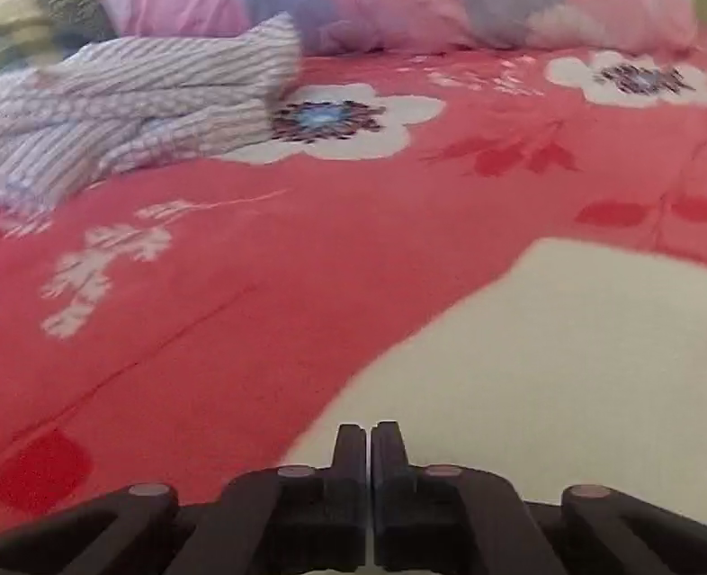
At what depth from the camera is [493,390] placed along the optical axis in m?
0.207

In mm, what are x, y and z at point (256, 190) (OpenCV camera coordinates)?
(-77, -78, 535)

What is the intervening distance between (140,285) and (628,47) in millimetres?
774

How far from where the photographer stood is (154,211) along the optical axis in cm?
50.3

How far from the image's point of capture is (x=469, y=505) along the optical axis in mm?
86

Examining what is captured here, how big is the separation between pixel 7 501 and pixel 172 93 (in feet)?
1.537

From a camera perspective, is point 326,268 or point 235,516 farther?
point 326,268

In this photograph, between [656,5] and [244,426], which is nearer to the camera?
[244,426]

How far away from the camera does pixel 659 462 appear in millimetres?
168

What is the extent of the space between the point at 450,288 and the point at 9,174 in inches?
15.36

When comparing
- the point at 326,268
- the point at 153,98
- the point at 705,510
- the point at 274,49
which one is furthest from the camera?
the point at 274,49

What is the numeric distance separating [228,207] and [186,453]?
10.43 inches

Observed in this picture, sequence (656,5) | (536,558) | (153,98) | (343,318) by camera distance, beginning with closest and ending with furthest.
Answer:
1. (536,558)
2. (343,318)
3. (153,98)
4. (656,5)

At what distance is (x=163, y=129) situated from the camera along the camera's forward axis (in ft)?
2.001

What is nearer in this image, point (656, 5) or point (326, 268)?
point (326, 268)

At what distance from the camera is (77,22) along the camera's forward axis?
896 mm

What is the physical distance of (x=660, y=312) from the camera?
0.794 ft

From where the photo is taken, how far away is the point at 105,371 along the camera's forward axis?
327 mm

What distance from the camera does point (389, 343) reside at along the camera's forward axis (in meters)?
0.335

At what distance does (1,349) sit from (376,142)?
1.262 ft

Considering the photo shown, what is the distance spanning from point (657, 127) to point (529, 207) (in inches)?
9.57

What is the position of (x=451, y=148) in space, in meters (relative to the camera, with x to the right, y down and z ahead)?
(0.088, -0.125, 0.593)

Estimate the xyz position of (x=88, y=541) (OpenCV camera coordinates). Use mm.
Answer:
(-34, 33, 78)
